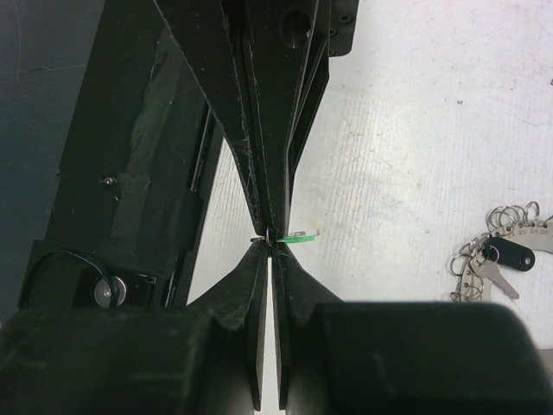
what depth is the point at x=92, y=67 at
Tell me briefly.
Depth: 0.353 meters.
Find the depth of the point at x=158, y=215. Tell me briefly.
About 0.328 meters from the camera.
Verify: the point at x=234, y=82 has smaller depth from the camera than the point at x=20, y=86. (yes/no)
Yes.
